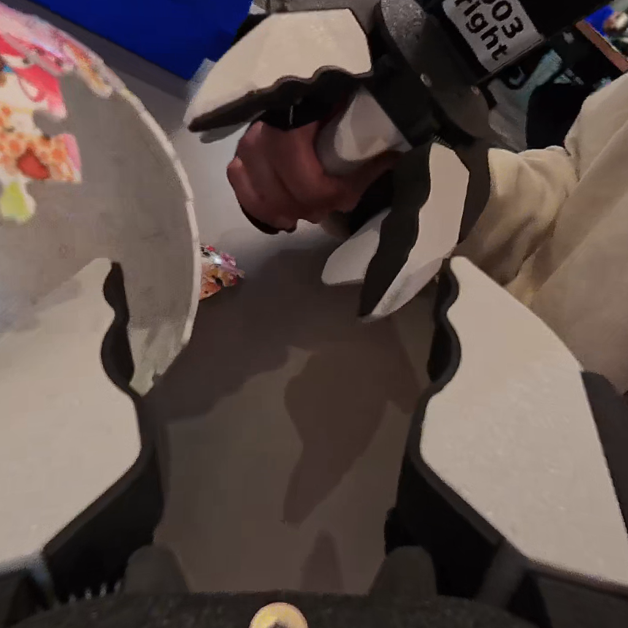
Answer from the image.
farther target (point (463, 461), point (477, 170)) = point (477, 170)
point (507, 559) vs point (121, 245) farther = point (121, 245)
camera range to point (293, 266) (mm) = 324
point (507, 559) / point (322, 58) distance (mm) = 156
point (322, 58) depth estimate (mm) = 164
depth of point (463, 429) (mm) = 79
